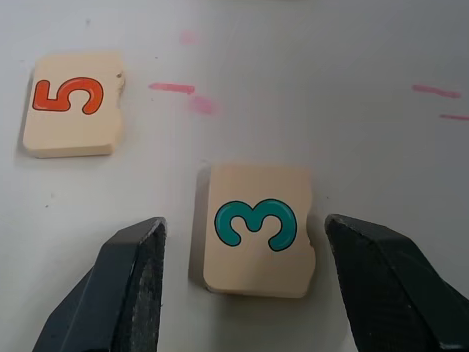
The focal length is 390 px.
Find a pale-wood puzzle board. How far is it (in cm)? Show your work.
Pixel: (258, 251)
Edge pixels: (257, 295), (264, 166)
Span in pixels = √((264 - 257)² + (295 - 166)²) = 129 px
Real span ≈ 3.5 cm
Distance = focal length · real span / span in pixels = 390 · 3.5 / 129 = 10.6 cm
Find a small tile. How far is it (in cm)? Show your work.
Pixel: (74, 116)
Edge pixels: (28, 105), (118, 105)
Span in pixels = 118 - 28 = 90 px
Real span ≈ 2.7 cm
Distance = focal length · real span / span in pixels = 390 · 2.7 / 90 = 11.7 cm
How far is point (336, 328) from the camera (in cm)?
9.4
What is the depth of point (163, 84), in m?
0.125
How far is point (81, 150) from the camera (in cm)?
11.1
